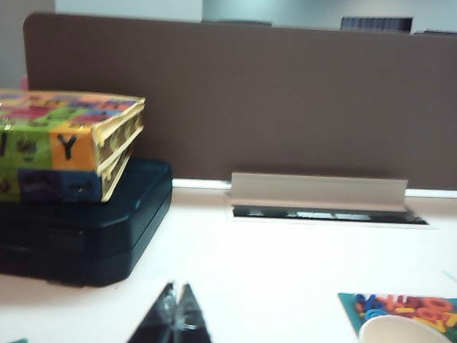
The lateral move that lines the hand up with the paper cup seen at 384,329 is 15.6 cm right.
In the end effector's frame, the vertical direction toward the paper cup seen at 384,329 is down.
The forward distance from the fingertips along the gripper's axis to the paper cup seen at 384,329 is 13.4 cm.
